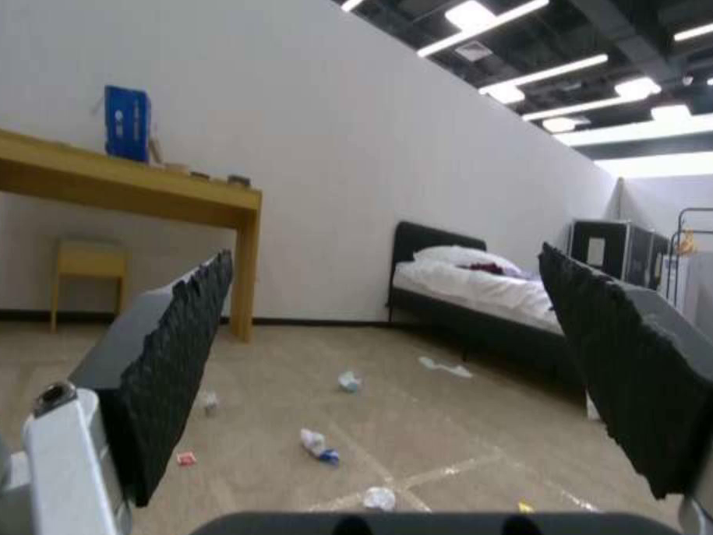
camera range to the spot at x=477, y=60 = 23ft.
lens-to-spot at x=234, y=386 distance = 6ft.
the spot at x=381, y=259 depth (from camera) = 12ft.
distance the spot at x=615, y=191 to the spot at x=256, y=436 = 23ft.
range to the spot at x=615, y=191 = 21ft.
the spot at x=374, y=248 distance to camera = 12ft.
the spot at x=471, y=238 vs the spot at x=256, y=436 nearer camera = The spot at x=256, y=436.
